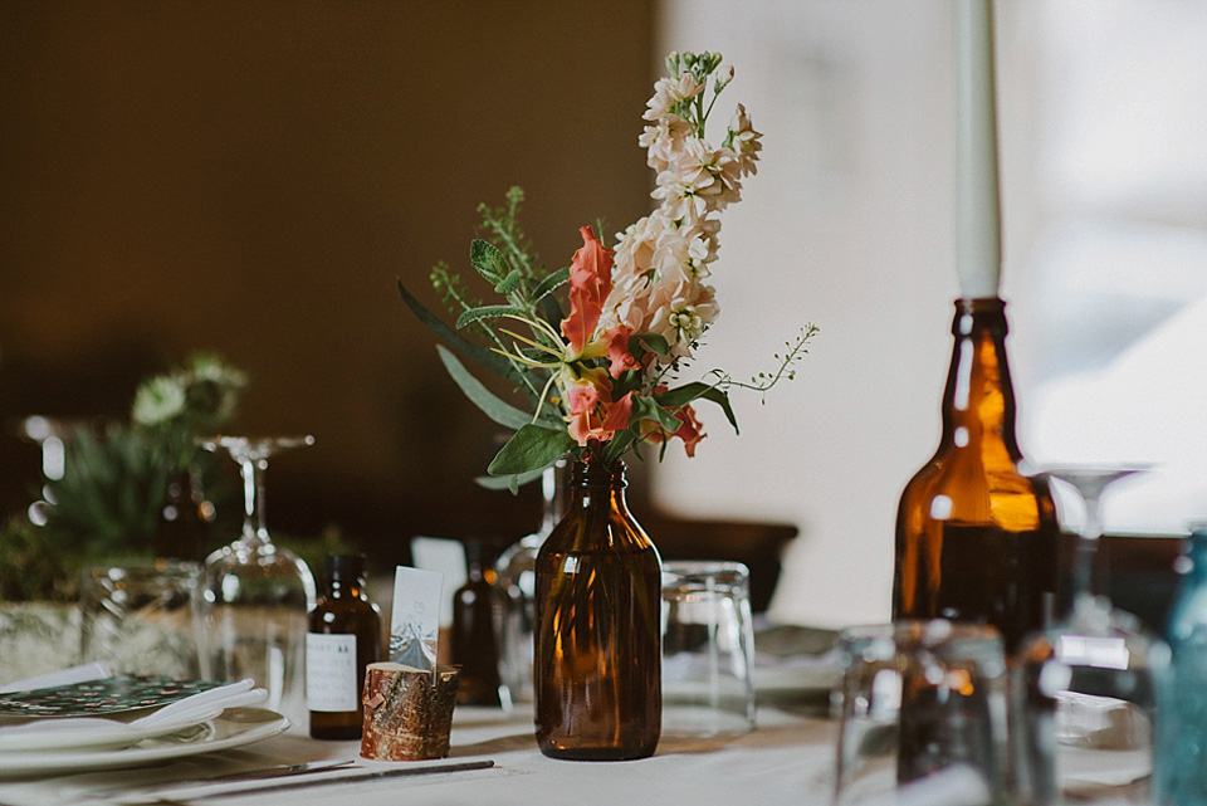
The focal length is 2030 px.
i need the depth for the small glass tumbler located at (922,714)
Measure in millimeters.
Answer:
~886mm
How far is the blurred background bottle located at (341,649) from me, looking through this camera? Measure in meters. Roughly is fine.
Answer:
~1.19m
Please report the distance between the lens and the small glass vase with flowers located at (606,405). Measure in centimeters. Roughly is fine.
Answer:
~110cm
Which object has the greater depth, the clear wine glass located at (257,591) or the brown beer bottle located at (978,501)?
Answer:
the clear wine glass
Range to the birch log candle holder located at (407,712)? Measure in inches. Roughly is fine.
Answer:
~44in
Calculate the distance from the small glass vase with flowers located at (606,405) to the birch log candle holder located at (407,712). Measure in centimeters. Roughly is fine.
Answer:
~20cm
